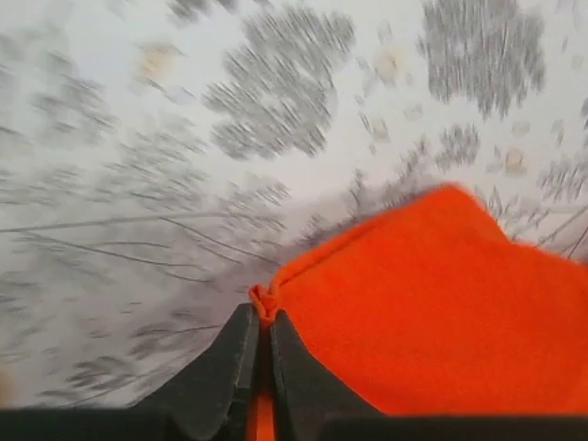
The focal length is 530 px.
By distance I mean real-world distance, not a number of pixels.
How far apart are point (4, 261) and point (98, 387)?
6.4 cm

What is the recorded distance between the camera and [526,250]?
24.4 centimetres

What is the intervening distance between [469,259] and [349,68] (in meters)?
0.10

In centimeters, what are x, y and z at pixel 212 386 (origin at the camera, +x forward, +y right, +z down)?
(8.7, -1.4, 2.8)

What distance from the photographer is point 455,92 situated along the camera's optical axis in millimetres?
239

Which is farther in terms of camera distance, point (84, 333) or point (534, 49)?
point (534, 49)

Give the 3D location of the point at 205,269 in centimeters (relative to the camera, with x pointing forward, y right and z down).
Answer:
(22.2, -3.7, 2.1)

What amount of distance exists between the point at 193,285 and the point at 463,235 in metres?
0.12

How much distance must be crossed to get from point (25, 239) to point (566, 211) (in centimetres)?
23.8

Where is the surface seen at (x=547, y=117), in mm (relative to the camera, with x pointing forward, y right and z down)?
(248, 114, -46)

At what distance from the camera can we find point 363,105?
0.23 meters

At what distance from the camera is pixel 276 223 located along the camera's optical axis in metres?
0.23

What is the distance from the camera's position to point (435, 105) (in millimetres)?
238

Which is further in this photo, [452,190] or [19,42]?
[452,190]

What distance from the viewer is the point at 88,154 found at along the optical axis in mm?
212

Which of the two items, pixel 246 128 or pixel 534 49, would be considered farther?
pixel 534 49

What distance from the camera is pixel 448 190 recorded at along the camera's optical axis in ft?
0.78

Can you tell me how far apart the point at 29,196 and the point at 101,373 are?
0.08m

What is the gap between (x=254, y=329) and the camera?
0.396ft

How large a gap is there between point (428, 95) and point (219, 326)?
13.4 centimetres

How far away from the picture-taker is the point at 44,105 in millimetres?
208
